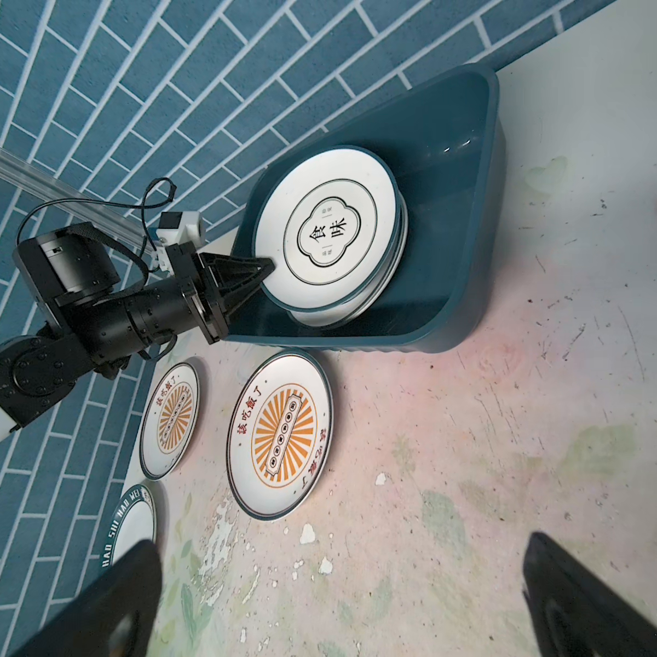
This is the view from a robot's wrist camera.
In this shot, the vertical image direction of the sunburst plate @ (282, 441) with respect to the dark teal plastic bin @ (456, 170) is down.
With the dark teal plastic bin @ (456, 170) as the reference, the sunburst plate @ (282, 441) lies to the left in the picture.
